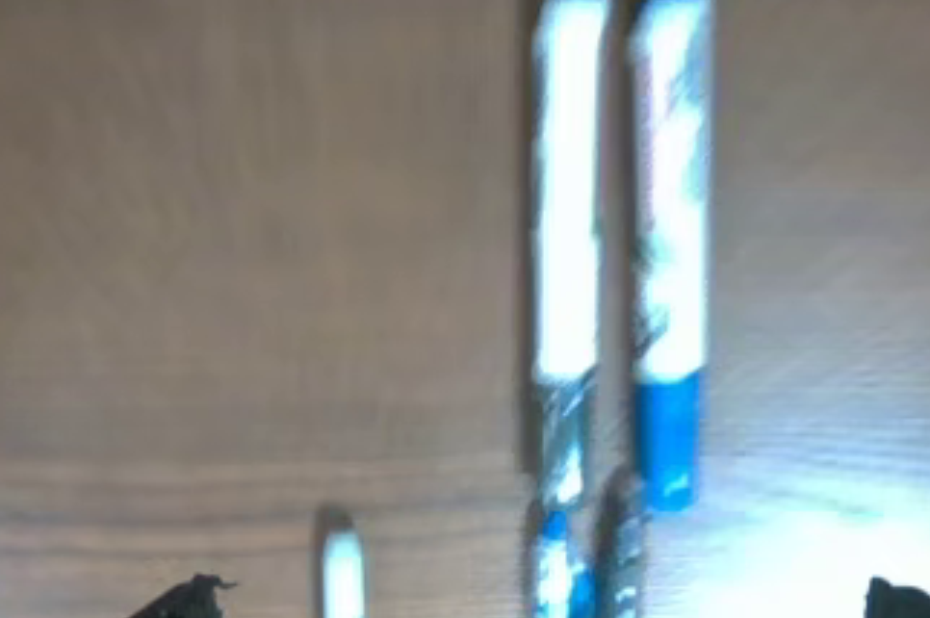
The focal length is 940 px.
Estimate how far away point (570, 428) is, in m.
0.251
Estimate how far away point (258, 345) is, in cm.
24.9
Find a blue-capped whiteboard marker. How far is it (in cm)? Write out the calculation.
Pixel: (671, 36)
Edge pixels: (636, 238), (709, 238)
Size in the image = 709 − 636 = 73 px
Physical size ≈ 1.8 cm
Distance from the camera = focal length × physical size / size in the image = 940 × 1.8 / 73 = 23.2 cm
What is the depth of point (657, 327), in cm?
24.2
